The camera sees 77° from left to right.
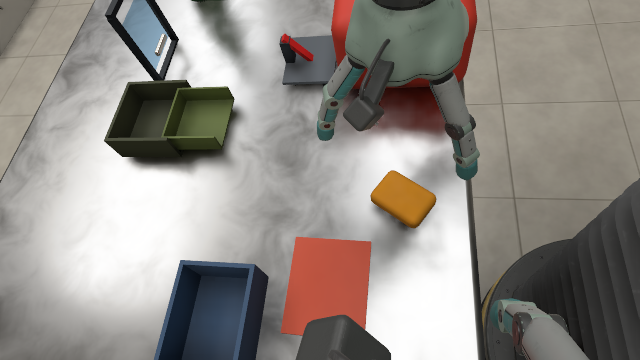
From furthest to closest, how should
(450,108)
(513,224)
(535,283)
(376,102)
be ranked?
(513,224) > (535,283) > (450,108) > (376,102)

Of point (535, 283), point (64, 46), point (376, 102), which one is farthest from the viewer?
point (64, 46)

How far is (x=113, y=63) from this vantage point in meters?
0.73

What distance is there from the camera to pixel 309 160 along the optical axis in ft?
1.83

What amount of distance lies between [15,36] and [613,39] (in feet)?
9.91

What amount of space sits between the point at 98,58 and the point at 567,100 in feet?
5.07

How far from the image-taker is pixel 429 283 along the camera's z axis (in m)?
0.46

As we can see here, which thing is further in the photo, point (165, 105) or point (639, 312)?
point (165, 105)

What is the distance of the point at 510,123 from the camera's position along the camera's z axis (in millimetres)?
1507

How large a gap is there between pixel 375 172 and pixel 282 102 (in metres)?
0.19

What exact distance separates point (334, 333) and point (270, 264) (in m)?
0.39

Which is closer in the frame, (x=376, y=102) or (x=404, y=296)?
(x=376, y=102)

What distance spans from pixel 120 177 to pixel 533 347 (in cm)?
59.0

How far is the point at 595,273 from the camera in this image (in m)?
0.55

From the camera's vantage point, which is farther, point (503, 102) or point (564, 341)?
point (503, 102)

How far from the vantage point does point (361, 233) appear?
0.50 m

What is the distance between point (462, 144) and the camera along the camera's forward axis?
33.3 cm

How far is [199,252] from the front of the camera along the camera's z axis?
52.2cm

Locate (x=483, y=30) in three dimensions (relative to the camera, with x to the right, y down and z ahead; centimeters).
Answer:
(70.8, -64.7, 174.2)

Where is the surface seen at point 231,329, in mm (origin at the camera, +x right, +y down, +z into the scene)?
(-102, 172, 462)

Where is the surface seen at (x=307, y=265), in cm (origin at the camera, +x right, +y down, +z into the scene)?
(-1.5, 10.3, 48.4)

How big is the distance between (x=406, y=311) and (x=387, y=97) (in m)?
0.30

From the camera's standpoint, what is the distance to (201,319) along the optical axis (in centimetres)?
47.4
